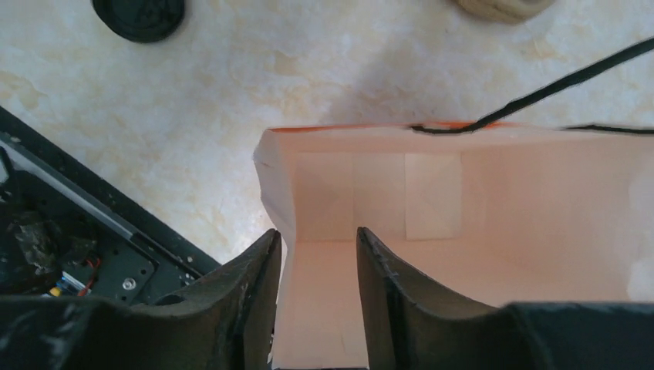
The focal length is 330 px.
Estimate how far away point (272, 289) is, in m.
0.127
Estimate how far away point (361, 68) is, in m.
0.406
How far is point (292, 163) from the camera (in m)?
0.410
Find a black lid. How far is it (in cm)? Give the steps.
Location: (143, 21)
Endpoints: (103, 21), (180, 21)
Size in the image = 180 - 103 = 77 px
True size ≈ 8.1 cm
Depth = focal length × true size / size in the image = 330 × 8.1 / 77 = 34.7 cm
